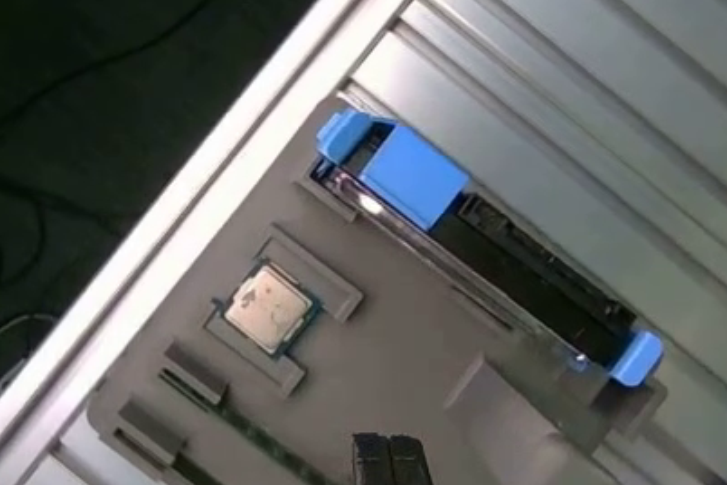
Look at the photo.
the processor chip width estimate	0.035 metres
